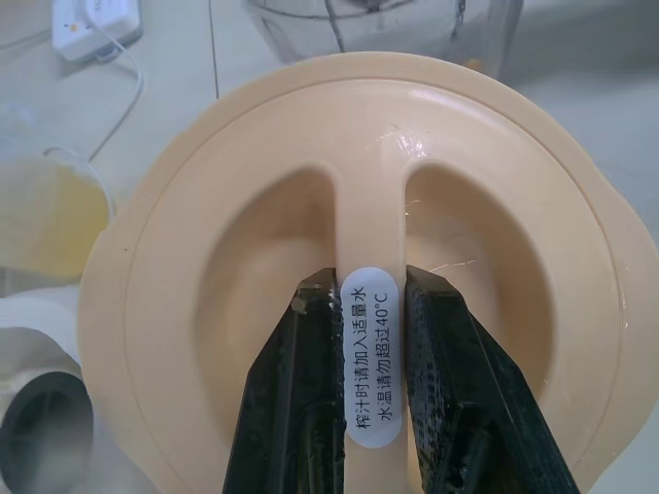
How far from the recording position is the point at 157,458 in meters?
0.095

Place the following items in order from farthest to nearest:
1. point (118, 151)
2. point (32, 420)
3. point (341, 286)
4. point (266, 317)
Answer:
1. point (118, 151)
2. point (32, 420)
3. point (266, 317)
4. point (341, 286)

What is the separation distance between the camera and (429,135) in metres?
0.101

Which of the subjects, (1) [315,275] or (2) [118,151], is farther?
(2) [118,151]

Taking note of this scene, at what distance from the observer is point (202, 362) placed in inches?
3.93

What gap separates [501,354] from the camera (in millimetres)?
69

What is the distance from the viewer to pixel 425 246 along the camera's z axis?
0.382 feet

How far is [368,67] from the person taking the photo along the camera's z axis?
0.103 m

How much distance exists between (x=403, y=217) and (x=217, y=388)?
0.204 feet

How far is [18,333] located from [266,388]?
139 millimetres

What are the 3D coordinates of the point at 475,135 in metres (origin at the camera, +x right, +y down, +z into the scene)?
(0.038, -0.028, 0.103)

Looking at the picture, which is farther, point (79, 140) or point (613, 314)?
point (79, 140)

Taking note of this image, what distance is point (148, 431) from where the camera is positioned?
3.75 inches

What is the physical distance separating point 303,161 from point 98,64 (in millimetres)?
408

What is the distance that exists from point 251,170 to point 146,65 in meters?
0.355

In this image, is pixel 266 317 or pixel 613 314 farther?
pixel 266 317

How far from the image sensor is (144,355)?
97mm

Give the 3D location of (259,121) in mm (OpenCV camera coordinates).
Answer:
(-17, -31, 101)

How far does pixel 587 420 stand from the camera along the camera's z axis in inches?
3.61

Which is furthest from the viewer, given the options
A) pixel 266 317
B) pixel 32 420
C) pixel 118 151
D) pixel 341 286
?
pixel 118 151

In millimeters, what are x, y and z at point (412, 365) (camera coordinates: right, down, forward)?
(17, 24, 82)

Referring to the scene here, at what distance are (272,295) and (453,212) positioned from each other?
0.055 m

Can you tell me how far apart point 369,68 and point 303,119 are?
0.072ft
